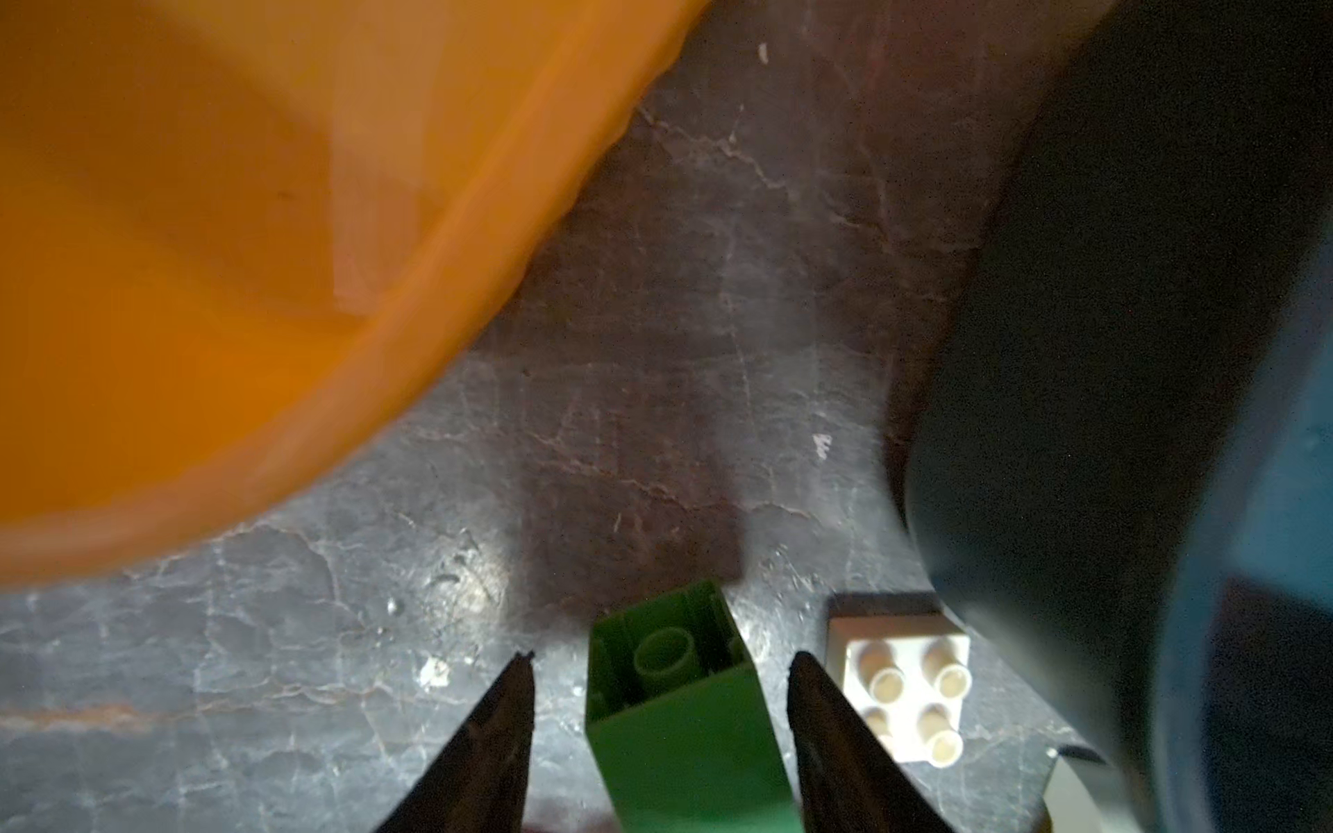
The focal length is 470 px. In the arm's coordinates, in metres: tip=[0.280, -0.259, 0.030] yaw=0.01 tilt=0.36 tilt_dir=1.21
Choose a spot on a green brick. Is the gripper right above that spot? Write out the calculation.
Green brick: at (686, 727)
Spot straight below the gripper: (661, 676)
Gap right in the picture ≈ 0.003 m
Gap up in the picture ≈ -0.004 m
Picture right, in the arm's axes = (cos(yaw), sin(yaw)) = (cos(0.01), sin(0.01)) = (1.000, 0.010)
Picture up, in the arm's axes = (-sin(yaw), cos(yaw)) = (-0.010, 1.000)
Move = gap right × picture right + gap up × picture up = 0.003 × (1.000, 0.010) + (-0.004) × (-0.010, 1.000) = (0.003, -0.004) m
Target = tip + move = (0.280, -0.259) + (0.003, -0.004) = (0.283, -0.263) m
Distance to move = √(0.003² + (-0.004)²) = 0.005 m
Lined up (within 0.02 m)? 0.005 < 0.02, so yes
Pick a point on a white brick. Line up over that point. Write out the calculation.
White brick: at (904, 686)
Spot straight below the gripper: (661, 676)
Gap right in the picture ≈ 0.059 m
Gap up in the picture ≈ -0.013 m
Picture right, in the arm's axes = (cos(yaw), sin(yaw)) = (cos(0.01), sin(0.01)) = (1.000, 0.010)
Picture up, in the arm's axes = (-sin(yaw), cos(yaw)) = (-0.010, 1.000)
Move = gap right × picture right + gap up × picture up = 0.059 × (1.000, 0.010) + (-0.013) × (-0.010, 1.000) = (0.059, -0.012) m
Target = tip + move = (0.280, -0.259) + (0.059, -0.012) = (0.339, -0.271) m
Distance to move = √(0.059² + (-0.012)²) = 0.060 m
Lined up before moving (within 0.02 m)? 0.060 ≥ 0.02, so no
